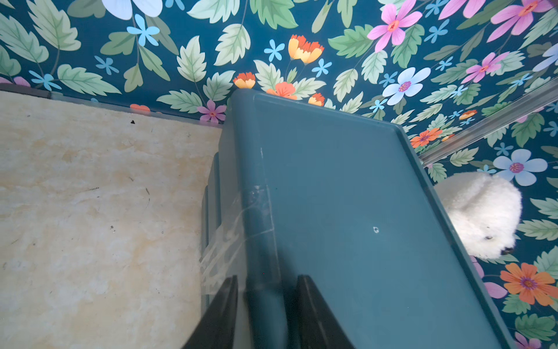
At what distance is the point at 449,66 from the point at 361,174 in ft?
1.383

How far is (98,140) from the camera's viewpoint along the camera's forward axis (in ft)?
0.971

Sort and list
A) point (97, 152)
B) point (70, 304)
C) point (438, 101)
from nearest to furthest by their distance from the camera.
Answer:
1. point (70, 304)
2. point (97, 152)
3. point (438, 101)

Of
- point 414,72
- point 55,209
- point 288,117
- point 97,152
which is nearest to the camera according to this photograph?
point 288,117

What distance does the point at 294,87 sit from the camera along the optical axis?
0.380 meters

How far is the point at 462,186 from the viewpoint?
11.72 inches

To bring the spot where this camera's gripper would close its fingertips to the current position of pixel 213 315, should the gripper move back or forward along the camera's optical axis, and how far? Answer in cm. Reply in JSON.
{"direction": "back", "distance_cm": 2.4}

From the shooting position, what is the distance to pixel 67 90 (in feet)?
1.044

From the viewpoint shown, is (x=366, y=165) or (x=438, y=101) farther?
(x=438, y=101)

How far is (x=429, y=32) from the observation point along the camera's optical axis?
32.5cm

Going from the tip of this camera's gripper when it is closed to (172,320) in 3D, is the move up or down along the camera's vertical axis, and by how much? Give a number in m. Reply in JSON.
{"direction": "down", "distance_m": 0.116}

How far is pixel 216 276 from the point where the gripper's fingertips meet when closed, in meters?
0.060

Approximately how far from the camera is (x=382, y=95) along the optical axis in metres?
0.428

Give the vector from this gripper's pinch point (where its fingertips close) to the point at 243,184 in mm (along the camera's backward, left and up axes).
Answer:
(-10, 14, 46)

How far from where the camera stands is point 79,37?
26.9cm

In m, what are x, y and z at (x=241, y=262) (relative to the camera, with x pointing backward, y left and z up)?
(-0.089, 0.013, -0.037)

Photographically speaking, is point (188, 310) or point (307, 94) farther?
point (307, 94)

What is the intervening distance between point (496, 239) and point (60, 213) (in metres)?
0.593

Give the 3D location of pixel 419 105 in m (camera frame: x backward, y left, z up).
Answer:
(-0.468, -0.361, 0.160)

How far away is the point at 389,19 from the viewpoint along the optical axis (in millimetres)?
301

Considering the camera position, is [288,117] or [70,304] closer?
[288,117]

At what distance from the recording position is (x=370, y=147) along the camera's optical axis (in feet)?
0.573

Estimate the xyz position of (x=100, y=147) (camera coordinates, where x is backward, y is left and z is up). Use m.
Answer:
(-0.293, 0.254, 0.041)

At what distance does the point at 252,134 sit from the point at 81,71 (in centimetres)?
35.8

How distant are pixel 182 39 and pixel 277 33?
142 millimetres

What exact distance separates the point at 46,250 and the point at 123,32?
27.7cm

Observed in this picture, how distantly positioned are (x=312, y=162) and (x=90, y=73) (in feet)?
1.250
